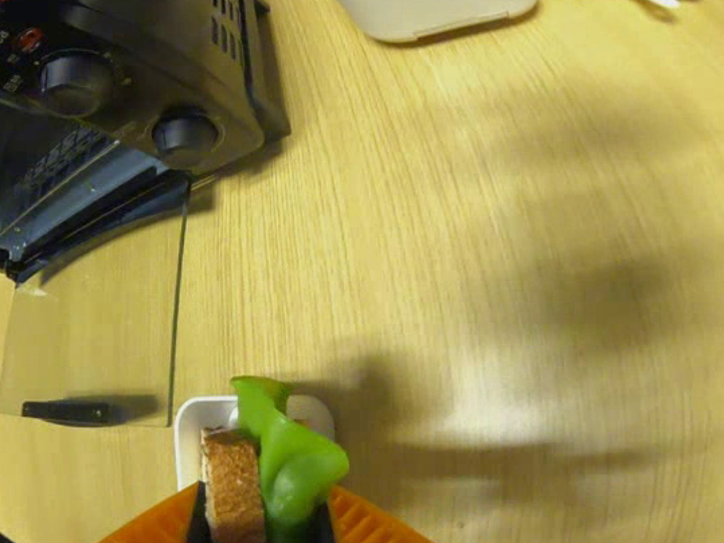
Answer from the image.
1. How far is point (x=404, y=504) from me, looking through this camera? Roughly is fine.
approx. 7 inches
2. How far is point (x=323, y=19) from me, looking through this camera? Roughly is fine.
approx. 11 inches
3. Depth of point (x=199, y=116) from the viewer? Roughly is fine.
approx. 8 inches
